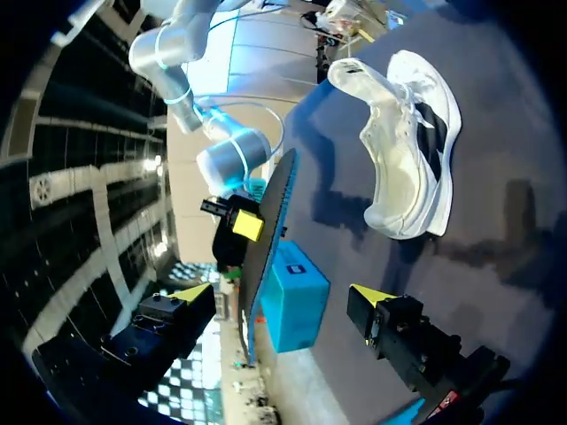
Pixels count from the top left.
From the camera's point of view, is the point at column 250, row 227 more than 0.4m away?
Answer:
No
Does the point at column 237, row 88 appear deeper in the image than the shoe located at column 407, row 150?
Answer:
Yes
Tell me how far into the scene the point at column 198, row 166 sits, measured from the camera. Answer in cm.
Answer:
207.2cm
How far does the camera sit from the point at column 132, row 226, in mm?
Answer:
4709mm
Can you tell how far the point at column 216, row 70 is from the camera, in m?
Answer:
1.332m
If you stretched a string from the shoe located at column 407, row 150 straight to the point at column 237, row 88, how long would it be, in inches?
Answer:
86.3in
